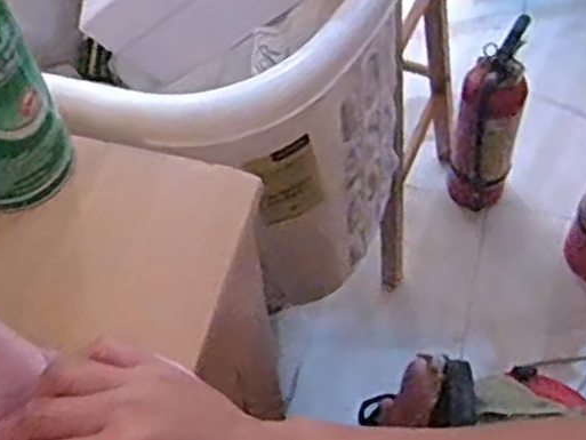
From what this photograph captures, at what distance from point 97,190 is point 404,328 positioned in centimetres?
106.4

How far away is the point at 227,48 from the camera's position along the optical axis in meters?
0.674

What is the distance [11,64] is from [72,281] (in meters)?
0.115

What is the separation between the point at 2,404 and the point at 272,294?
52.0cm

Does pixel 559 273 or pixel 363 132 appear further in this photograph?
pixel 559 273

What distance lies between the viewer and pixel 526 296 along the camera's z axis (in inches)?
56.33

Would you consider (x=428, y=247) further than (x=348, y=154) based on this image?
Yes

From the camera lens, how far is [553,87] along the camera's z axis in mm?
1719

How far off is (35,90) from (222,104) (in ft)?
0.602

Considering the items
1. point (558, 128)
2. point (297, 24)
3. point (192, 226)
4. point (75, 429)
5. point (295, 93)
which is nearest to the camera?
point (75, 429)

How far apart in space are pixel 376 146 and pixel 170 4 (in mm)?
266

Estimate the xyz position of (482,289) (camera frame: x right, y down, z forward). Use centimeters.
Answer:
(32.7, 12.0, 142.3)

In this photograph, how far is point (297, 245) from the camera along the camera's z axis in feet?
2.750

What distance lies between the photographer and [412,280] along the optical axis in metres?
1.488

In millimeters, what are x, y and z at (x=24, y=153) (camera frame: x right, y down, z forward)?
(-138, -34, 425)

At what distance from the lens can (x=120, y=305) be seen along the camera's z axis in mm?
422

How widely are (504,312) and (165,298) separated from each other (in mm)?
1083

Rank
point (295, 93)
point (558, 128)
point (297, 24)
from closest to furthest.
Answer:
point (295, 93), point (297, 24), point (558, 128)

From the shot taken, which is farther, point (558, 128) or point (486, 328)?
point (558, 128)

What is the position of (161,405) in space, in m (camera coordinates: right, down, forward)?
(-0.055, 0.077, 0.352)

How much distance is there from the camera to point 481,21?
1.901 metres

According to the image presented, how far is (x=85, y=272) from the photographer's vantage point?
0.432 metres

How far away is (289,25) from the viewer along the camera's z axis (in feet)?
2.162
